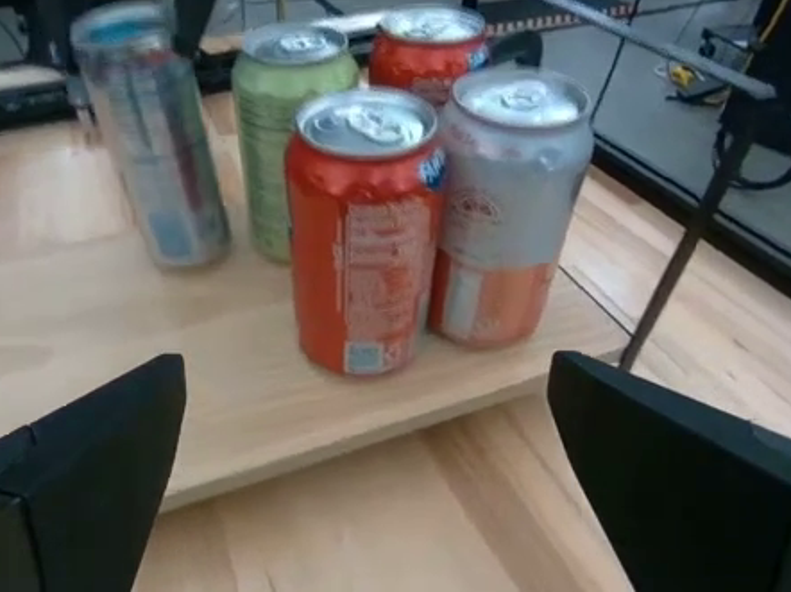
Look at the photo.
Question: With pixel x growing to the right, is the x of the silver-blue can at (138, 79) minus the x of the red can at (365, 160) positive or negative?
Answer: Negative

Question: Looking at a see-through print of this image from the printed side, is the silver-blue can at (138, 79) to the right or left of the red can at (365, 160)?
Answer: Left

